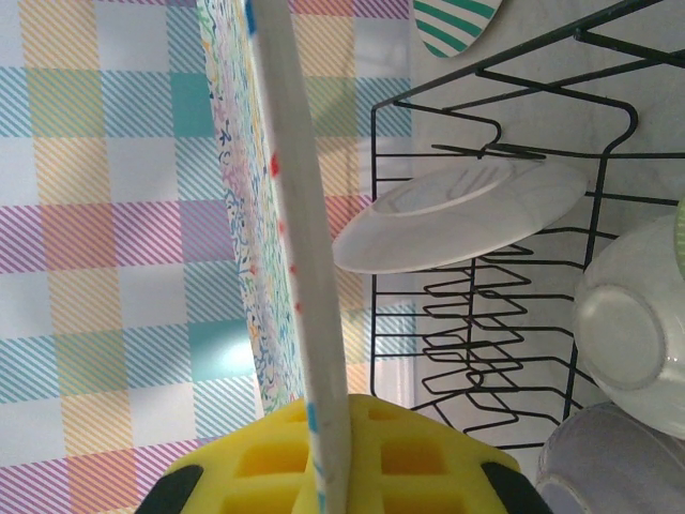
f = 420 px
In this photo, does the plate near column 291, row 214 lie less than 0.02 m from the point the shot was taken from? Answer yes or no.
No

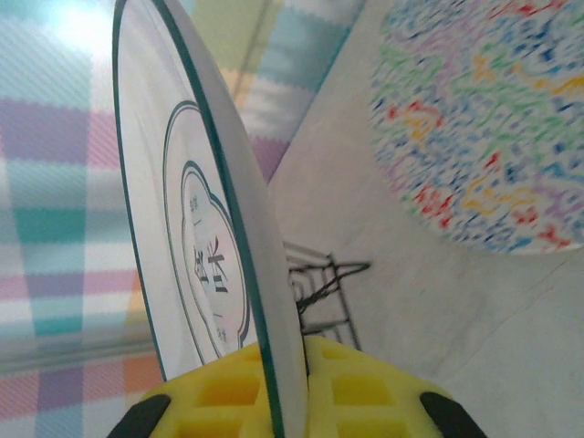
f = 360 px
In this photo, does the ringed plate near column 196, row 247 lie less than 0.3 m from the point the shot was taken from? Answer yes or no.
Yes

